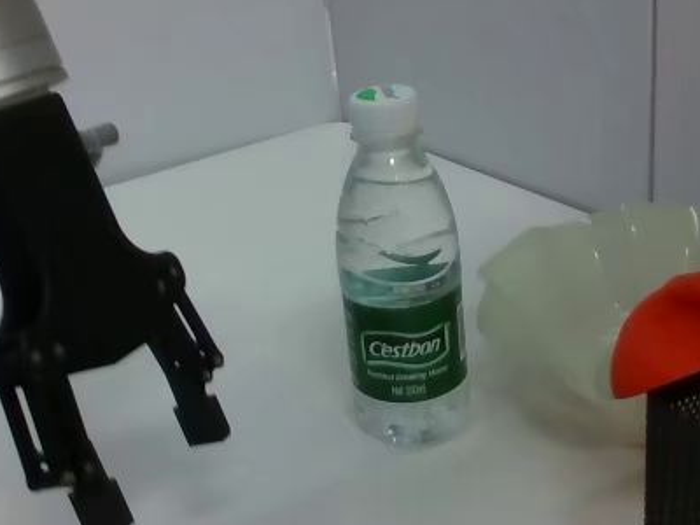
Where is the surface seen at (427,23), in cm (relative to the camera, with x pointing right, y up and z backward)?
(6.4, 19.9, -89.0)

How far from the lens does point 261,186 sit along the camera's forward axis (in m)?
0.92

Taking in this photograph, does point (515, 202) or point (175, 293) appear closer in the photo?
point (175, 293)

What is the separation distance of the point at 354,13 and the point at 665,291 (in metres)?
0.54

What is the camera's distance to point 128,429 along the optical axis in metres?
0.58

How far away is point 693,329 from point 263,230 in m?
0.40

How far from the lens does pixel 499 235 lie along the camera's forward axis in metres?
0.77

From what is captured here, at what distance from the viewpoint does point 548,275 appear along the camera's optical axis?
614 mm

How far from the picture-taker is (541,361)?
1.834ft

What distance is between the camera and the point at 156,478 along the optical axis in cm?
53.8

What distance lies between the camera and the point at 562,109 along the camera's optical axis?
0.78 metres

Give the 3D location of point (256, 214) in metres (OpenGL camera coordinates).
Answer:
(-0.076, 0.039, -0.859)

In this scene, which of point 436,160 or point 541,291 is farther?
point 436,160

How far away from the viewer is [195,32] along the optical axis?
38.00 inches

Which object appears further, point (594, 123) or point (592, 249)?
point (594, 123)

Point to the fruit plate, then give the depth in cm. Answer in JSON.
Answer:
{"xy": [564, 298], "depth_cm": 61.6}

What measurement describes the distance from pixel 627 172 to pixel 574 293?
0.16 m

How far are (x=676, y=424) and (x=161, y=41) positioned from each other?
2.315 feet
